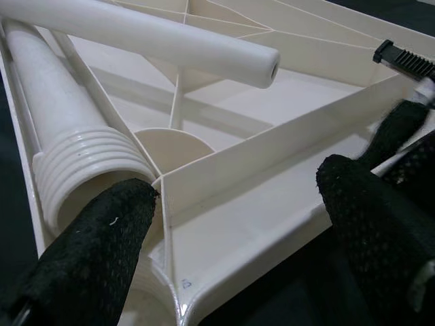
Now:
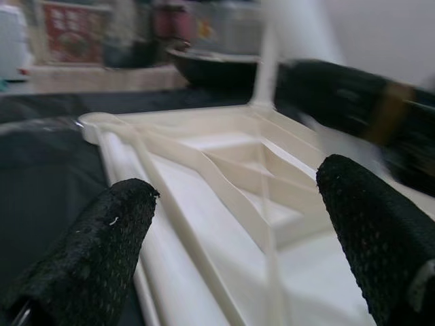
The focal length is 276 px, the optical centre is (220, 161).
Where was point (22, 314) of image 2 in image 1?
on the gripper
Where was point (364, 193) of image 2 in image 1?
on the gripper
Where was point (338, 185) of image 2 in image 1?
on the gripper
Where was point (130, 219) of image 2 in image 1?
on the gripper
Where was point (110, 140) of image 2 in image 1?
out of view
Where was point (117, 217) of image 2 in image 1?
on the gripper
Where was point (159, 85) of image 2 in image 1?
out of view
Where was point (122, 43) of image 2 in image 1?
out of view
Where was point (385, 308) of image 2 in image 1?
on the gripper
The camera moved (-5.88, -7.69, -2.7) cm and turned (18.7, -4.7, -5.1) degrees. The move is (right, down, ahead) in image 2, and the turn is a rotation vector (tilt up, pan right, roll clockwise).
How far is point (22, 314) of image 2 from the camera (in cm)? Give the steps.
Match in image 1: it moves with the camera, so can't triangulate
Depth by eye ~ 5.2 cm
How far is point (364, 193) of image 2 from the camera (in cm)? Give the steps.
Match in image 1: it moves with the camera, so can't triangulate
Depth by eye ~ 7.6 cm
